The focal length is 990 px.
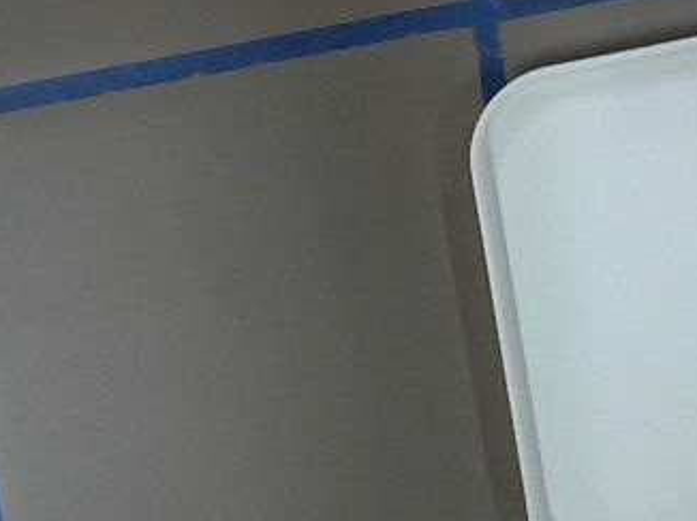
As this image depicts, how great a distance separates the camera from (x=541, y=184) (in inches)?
15.93

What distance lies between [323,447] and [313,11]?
0.181 metres

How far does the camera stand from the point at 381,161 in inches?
15.75

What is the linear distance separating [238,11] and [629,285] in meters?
0.193

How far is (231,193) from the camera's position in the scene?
1.307ft

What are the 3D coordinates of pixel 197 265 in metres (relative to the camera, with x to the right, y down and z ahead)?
(-0.062, 0.002, 0.404)

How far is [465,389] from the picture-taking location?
1.393 feet

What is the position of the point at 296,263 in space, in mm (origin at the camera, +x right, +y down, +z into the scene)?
(-22, 1, 407)

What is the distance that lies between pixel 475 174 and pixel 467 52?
4.8cm

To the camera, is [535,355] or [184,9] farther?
[535,355]

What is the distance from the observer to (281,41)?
0.386 m

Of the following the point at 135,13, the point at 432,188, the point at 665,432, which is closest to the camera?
the point at 135,13

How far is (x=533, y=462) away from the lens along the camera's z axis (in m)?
0.430

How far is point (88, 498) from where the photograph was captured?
423 millimetres

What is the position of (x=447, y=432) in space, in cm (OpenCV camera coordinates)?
(4.2, 7.3, 42.8)

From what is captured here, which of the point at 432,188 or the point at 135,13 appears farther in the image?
the point at 432,188

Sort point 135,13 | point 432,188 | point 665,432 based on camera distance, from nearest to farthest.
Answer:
point 135,13 → point 432,188 → point 665,432

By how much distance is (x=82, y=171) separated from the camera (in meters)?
0.392

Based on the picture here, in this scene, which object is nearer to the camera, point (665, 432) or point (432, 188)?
point (432, 188)

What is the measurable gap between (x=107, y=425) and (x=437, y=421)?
13.9cm

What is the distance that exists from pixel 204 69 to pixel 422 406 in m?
0.167

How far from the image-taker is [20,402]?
0.411 metres

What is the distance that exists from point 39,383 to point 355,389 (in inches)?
5.23
